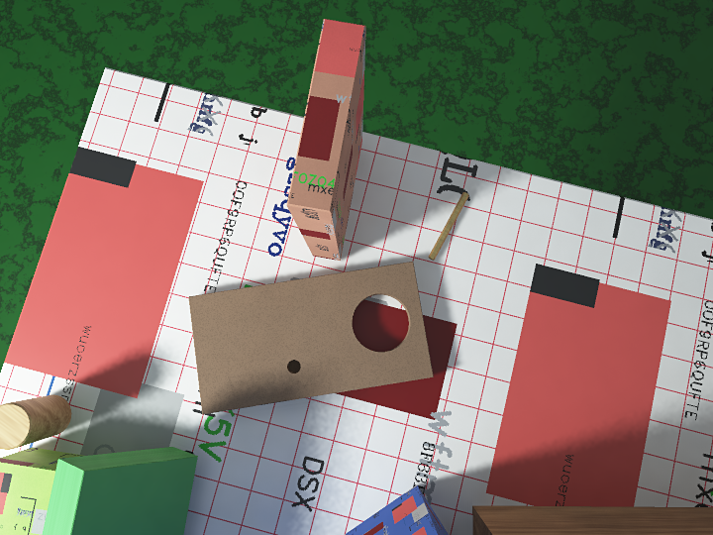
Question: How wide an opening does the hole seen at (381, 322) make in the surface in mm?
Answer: 45

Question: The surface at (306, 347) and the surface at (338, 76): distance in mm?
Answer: 211

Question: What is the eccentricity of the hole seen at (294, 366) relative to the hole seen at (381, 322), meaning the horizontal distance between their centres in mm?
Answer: 75

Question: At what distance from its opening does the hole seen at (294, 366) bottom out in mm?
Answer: 10

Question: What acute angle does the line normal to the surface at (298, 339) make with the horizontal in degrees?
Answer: 90

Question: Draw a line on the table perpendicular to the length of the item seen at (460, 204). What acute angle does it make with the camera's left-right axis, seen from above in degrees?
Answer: 29

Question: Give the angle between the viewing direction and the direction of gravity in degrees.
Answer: 8

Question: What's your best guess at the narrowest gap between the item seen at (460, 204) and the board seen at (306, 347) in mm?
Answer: 14

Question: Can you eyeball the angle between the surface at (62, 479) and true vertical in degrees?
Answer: 57

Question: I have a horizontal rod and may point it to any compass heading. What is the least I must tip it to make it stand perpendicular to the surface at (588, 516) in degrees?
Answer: 0

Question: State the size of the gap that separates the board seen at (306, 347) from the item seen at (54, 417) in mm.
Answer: 103

